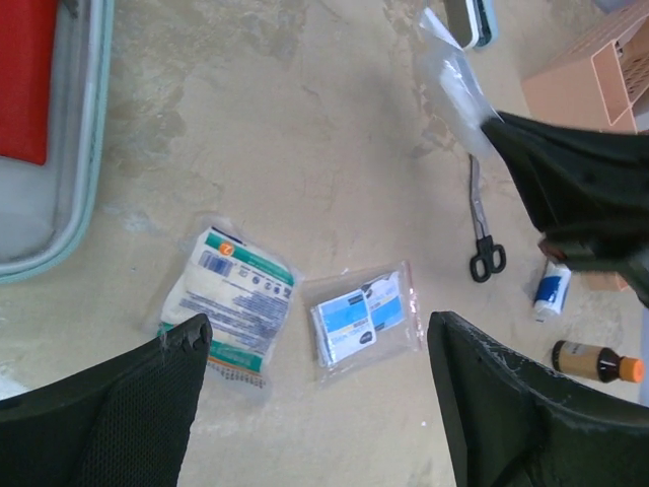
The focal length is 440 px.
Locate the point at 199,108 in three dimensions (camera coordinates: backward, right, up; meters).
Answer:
(-0.321, -0.090, 0.098)

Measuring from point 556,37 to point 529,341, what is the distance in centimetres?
42.0

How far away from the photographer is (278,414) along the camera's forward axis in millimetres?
350

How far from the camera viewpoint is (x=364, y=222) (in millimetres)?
400

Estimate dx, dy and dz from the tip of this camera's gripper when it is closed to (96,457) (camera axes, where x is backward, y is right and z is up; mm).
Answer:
(66, -43, -13)

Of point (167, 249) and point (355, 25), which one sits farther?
point (355, 25)

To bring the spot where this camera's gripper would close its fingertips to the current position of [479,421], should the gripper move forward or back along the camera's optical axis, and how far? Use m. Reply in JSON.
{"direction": "back", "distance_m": 0.039}

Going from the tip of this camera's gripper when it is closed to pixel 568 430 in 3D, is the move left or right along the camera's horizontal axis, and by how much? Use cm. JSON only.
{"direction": "right", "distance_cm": 3.8}

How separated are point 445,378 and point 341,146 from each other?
28.2 cm

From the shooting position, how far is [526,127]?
24.8 cm

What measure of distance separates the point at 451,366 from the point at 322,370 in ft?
0.829

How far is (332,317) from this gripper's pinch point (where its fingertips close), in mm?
216

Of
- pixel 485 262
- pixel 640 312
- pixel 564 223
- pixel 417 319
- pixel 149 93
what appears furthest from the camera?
pixel 640 312

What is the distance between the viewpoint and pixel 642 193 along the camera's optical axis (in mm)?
189

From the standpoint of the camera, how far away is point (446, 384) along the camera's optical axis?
0.137 meters

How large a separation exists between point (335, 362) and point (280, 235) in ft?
0.374

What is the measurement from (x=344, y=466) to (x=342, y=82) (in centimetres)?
34.1

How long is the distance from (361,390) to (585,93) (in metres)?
0.419

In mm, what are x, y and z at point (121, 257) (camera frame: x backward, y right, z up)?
(-292, -132, -9)

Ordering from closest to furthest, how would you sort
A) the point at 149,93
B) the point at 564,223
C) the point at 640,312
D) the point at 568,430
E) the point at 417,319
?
the point at 568,430, the point at 564,223, the point at 149,93, the point at 417,319, the point at 640,312

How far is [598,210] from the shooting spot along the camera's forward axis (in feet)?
0.724

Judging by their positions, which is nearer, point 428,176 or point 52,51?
point 52,51

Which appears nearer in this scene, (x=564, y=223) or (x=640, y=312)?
(x=564, y=223)

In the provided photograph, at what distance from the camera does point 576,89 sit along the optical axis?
49.1 centimetres

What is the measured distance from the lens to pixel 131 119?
29.6cm

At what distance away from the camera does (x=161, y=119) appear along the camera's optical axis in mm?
307

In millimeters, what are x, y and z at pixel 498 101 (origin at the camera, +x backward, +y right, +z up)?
(-512, 209, 170)
